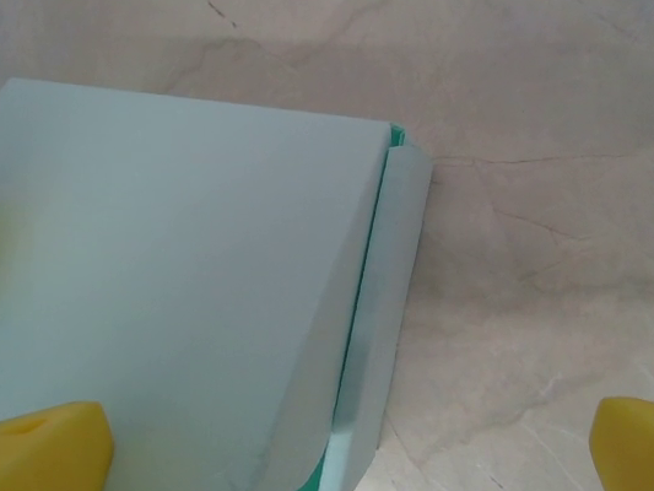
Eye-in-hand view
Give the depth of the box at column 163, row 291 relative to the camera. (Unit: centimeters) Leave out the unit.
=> 11.5
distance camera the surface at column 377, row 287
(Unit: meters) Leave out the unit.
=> 0.125
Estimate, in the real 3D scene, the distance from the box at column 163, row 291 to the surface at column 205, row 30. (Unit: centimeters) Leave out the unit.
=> 12.3
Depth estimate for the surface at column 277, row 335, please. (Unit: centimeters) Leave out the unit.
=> 10.4
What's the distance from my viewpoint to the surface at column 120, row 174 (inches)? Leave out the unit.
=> 5.3
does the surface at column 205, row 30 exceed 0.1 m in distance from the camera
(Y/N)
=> Y
